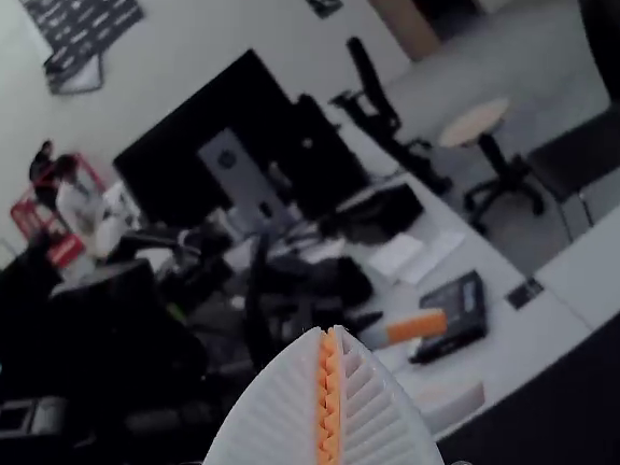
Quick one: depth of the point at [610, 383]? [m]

0.472 m

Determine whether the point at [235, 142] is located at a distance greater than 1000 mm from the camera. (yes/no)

yes

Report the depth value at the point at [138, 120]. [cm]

488.5 cm

